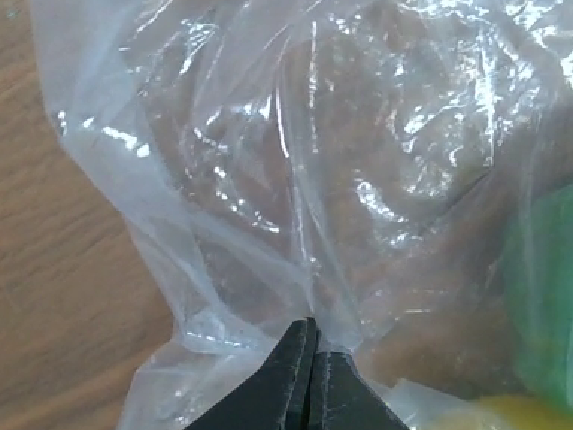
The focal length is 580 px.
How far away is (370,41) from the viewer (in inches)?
5.81

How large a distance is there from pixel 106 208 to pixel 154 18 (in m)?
0.05

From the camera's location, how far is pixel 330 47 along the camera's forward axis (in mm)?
148

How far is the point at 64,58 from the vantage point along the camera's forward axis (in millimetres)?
153

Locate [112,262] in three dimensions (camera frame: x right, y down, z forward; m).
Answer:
(-0.050, 0.014, 0.175)

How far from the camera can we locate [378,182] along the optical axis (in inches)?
6.18

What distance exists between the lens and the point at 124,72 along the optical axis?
154 mm

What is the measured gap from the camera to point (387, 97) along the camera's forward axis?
151 millimetres

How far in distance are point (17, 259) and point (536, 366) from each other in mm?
157

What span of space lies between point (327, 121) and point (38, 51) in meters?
0.07

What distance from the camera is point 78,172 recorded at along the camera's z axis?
0.541 feet

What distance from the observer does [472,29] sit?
146mm

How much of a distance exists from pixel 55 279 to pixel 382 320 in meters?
0.10

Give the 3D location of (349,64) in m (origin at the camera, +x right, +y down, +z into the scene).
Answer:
(0.016, -0.038, 0.149)

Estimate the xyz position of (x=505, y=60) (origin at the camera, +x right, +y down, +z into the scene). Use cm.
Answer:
(5.7, -4.0, 14.7)

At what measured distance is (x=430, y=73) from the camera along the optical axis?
0.15m

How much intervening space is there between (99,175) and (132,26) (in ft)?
0.13

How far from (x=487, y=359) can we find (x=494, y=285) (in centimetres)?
2.5
